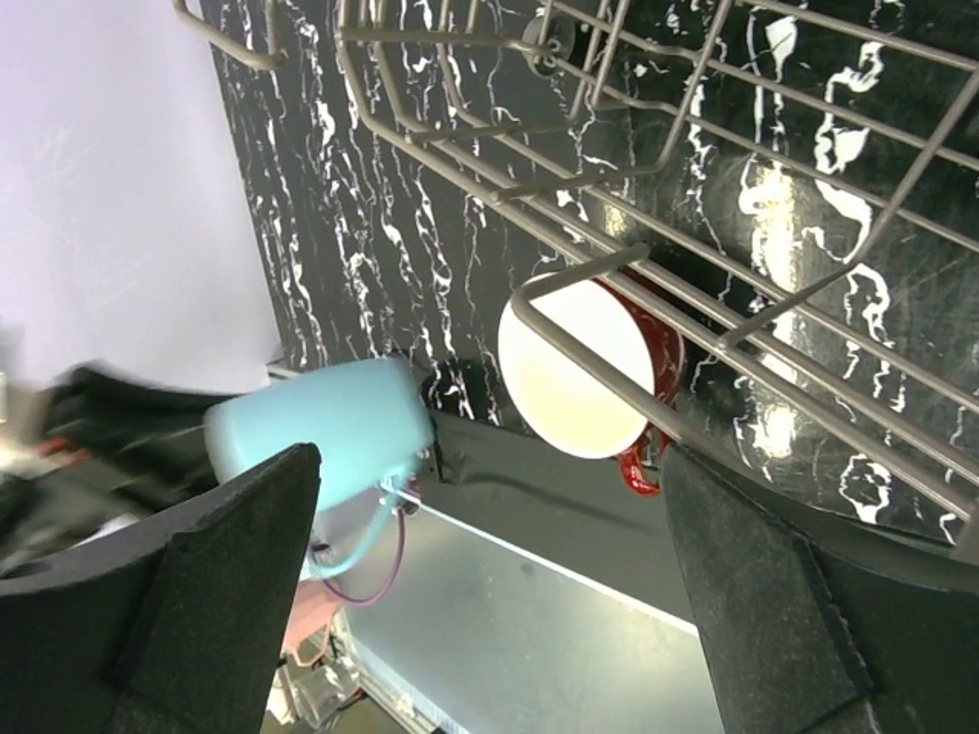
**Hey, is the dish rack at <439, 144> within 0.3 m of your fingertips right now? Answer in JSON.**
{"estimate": true}

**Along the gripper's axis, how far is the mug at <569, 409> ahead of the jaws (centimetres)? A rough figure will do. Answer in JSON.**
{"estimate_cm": 13}

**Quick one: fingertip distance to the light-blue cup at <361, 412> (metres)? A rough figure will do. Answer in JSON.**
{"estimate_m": 0.22}

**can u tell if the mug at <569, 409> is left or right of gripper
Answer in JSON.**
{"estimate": "right"}

